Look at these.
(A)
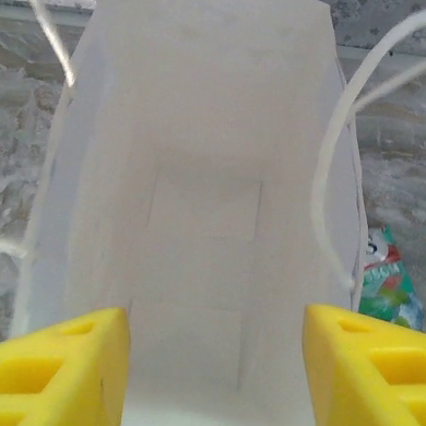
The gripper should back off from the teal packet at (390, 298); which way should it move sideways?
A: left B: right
A
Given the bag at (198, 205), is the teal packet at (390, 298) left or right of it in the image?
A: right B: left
A
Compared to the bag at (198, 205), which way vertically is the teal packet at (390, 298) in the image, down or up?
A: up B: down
B
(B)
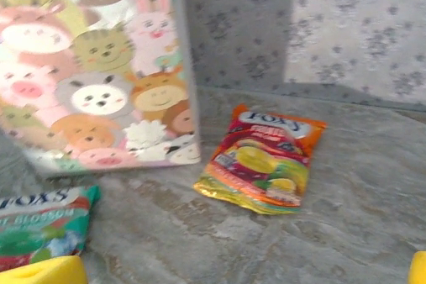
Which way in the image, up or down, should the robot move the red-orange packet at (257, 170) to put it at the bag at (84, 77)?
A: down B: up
B
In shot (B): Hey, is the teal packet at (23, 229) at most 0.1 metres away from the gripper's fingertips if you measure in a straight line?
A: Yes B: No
B
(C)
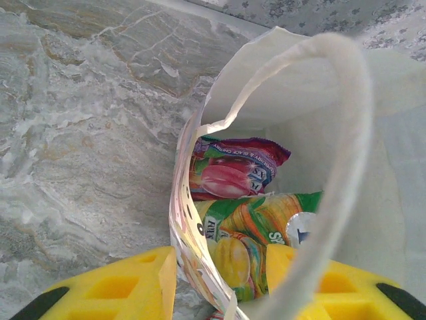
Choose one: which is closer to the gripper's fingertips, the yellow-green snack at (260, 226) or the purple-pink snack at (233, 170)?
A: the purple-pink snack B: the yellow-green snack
B
